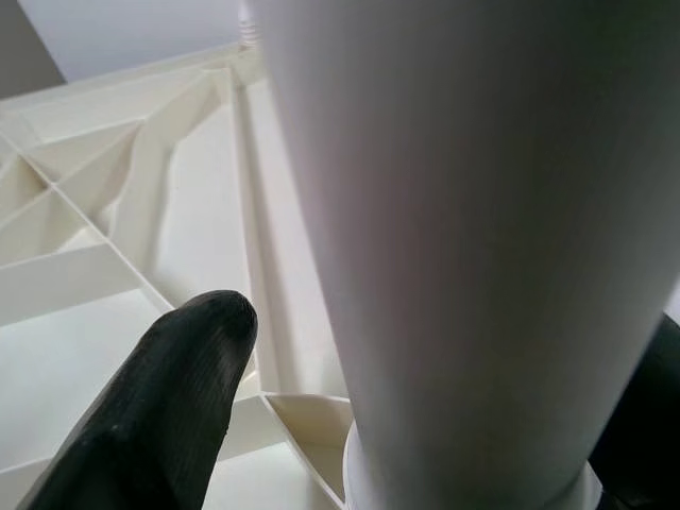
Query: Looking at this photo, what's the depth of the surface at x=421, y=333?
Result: approximately 2.0 inches
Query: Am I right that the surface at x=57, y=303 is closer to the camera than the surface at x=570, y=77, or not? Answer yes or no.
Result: no
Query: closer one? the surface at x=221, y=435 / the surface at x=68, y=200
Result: the surface at x=221, y=435
